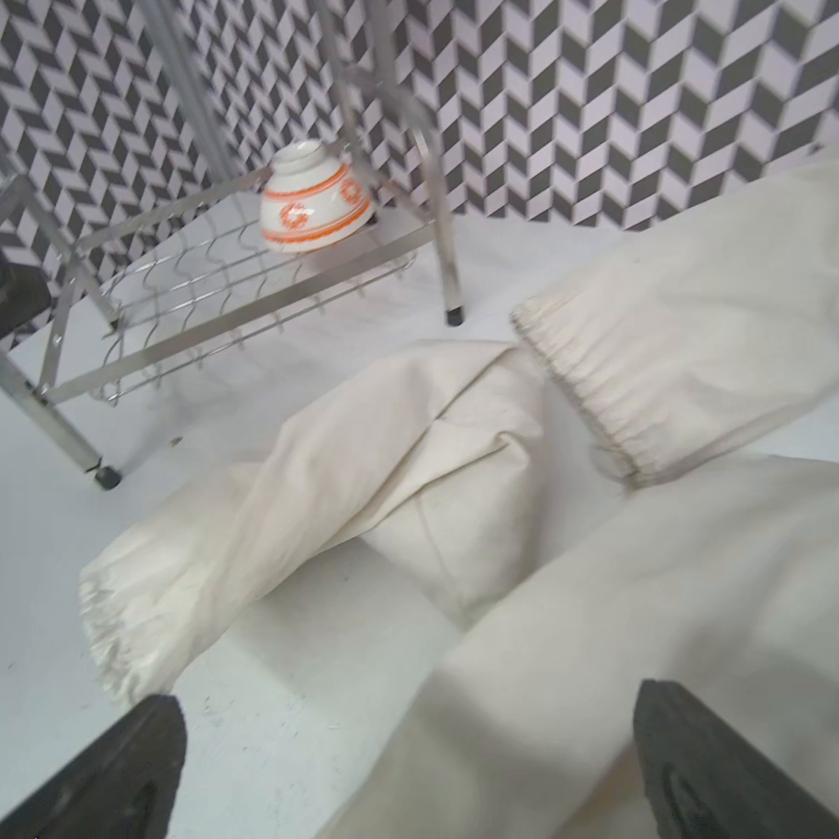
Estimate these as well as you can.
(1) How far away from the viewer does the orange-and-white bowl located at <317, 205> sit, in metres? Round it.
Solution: 0.44 metres
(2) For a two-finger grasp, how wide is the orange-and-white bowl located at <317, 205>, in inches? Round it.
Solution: 4 inches
